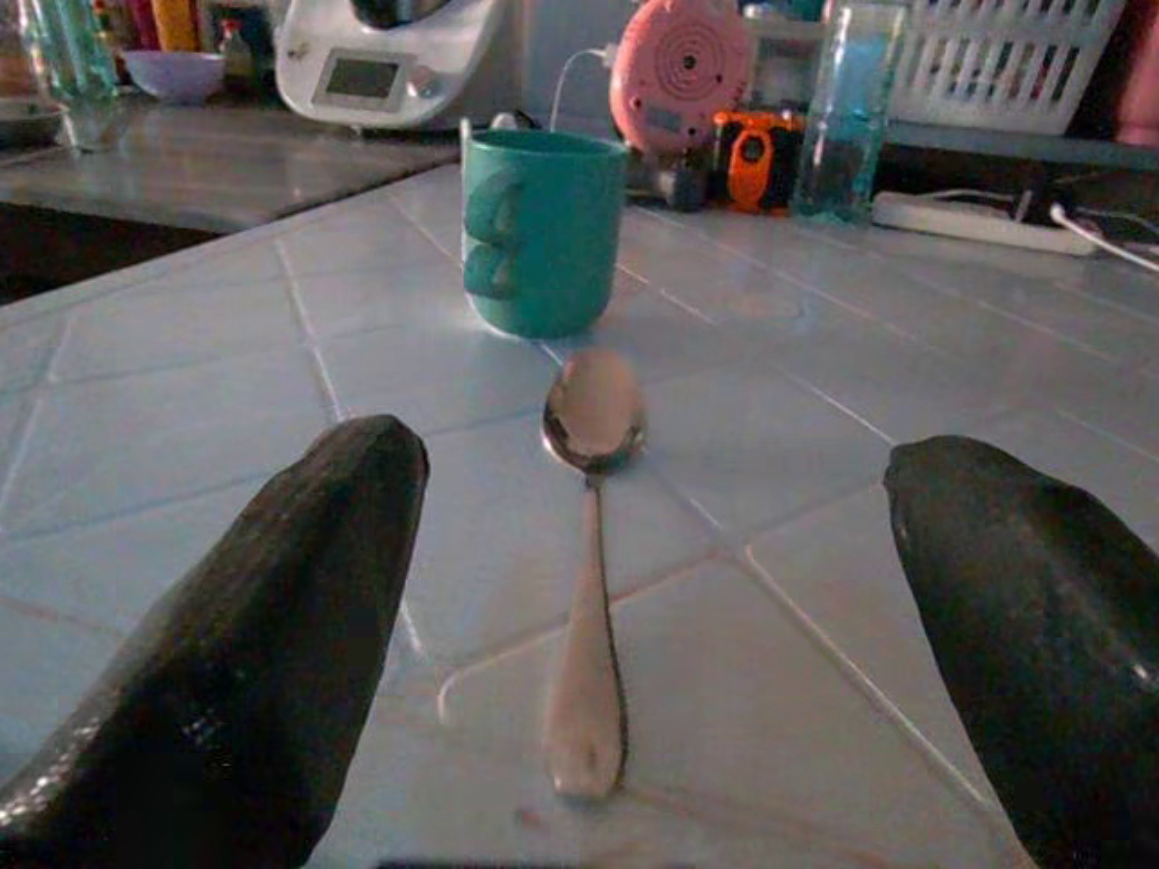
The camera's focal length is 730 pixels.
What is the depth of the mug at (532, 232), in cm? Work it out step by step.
Physical size ≈ 7.2 cm
Edges: (464, 229), (618, 237)
Apparent size = √((618 − 464)² + (237 − 229)²) = 154 px
Distance from the camera = focal length × physical size ÷ apparent size = 730 × 7.2 ÷ 154 = 34.1 cm
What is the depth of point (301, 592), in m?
0.064
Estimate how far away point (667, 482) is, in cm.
26.3
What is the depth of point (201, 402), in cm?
28.7
